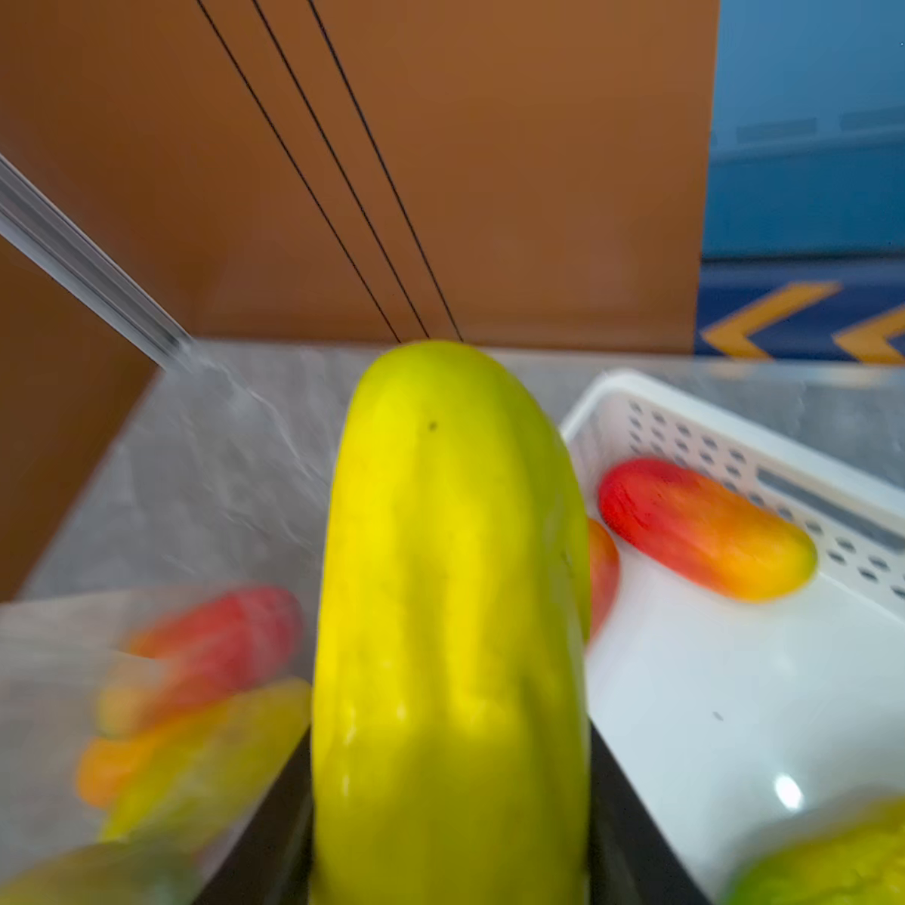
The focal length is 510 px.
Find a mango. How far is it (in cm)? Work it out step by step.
Location: (677, 516)
Edge pixels: (681, 575), (728, 490)
Size in pixels = √((728 − 681)² + (575 − 490)²) = 97 px
Real size ≈ 5.3 cm
Distance from the camera = focal length × real size ÷ size in pixels = 510 × 5.3 ÷ 97 = 27.9 cm
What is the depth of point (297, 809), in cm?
7.2
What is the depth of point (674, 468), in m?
0.310
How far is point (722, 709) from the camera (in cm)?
27.7
